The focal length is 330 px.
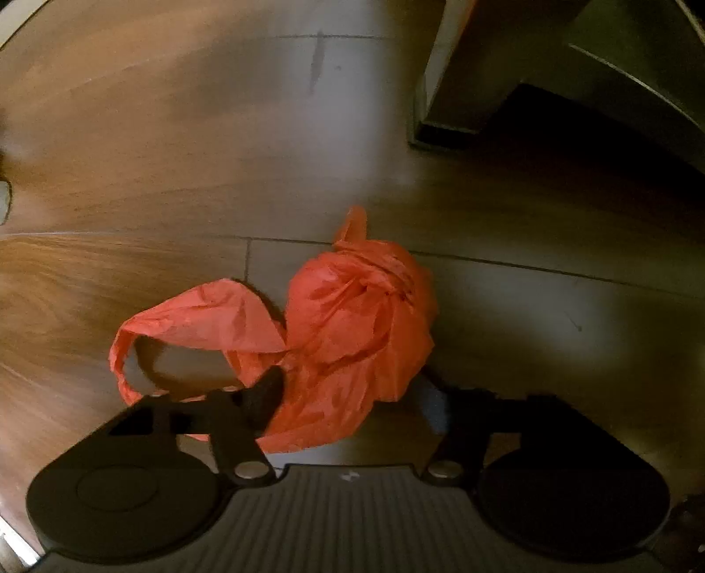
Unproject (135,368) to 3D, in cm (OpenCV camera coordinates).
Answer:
(-14.0, 4.9, 18.0)

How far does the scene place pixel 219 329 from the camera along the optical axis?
0.153 m

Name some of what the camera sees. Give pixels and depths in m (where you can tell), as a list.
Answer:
- crumpled red plastic bag (352, 326)
- wooden floor (131, 146): 0.171 m

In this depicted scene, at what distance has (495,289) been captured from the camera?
0.169 m

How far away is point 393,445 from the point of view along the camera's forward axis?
0.174m

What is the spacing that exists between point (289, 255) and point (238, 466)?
0.407 ft

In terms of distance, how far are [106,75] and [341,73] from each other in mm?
195

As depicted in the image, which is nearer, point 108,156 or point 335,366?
point 335,366

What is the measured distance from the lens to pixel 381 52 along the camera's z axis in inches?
6.03

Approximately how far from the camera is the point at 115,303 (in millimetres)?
182

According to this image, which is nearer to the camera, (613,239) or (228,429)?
(228,429)

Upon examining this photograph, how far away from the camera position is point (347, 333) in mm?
116

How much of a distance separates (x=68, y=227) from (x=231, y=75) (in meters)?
0.165

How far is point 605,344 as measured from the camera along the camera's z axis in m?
0.167

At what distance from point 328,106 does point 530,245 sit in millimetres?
138

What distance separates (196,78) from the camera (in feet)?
0.534

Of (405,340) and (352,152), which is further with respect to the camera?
(352,152)

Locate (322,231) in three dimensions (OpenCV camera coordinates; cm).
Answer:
(-1.4, -3.2, 16.9)
